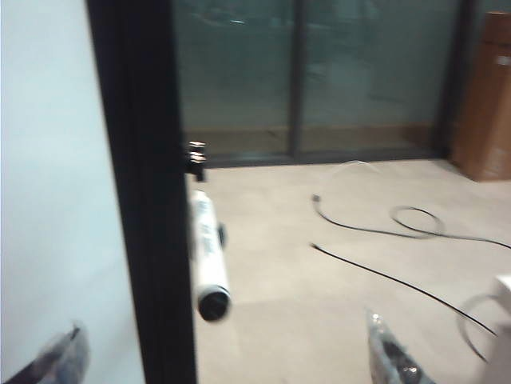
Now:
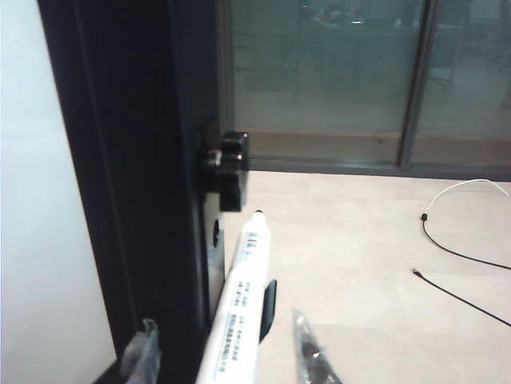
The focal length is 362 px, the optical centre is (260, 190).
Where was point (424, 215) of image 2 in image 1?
[315, 197]
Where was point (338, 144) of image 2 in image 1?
[235, 139]
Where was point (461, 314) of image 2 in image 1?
[352, 274]
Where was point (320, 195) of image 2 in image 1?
[224, 188]
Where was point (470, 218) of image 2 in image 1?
[352, 193]
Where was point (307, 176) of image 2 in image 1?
[210, 171]
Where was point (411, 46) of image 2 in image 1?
[290, 47]
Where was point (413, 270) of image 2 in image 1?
[312, 245]
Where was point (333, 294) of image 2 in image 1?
[247, 276]
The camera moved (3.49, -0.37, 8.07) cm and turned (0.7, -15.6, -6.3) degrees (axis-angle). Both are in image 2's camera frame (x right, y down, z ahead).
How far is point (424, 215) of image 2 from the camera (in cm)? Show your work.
Match in image 1: (315, 197)
Lens distortion: small
Without the rotation = (315, 197) rotated by (-0.7, 15.6, 6.3) degrees = (421, 214)
Disparity in x = 421 − 424 = -3 px, too small to triangulate
Estimated depth ≈ 180.2 cm
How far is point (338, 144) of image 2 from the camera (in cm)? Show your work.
Match in image 1: (235, 139)
Lens distortion: small
Without the rotation = (235, 139) rotated by (-0.7, 15.6, 6.3) degrees = (340, 146)
Disparity in x = 340 − 338 = 2 px, too small to triangulate
Estimated depth ≈ 213.2 cm
